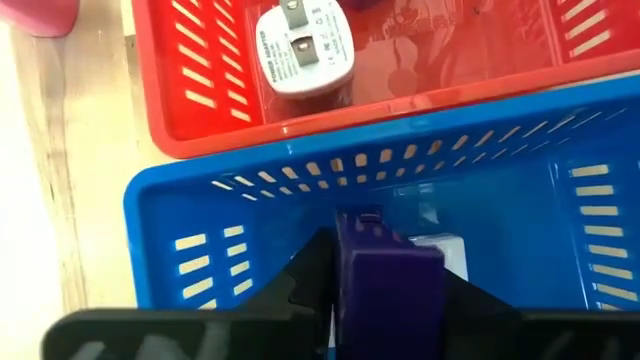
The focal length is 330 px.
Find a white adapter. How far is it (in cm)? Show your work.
Pixel: (303, 31)
Edge pixels: (257, 49), (354, 49)
Apparent size = 354 - 257 = 97 px
Real size ≈ 2.9 cm
Distance from the camera = focal length * real size / apparent size = 330 * 2.9 / 97 = 9.9 cm
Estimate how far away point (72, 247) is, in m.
0.14
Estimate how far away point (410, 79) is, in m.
0.12
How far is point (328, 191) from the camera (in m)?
0.12
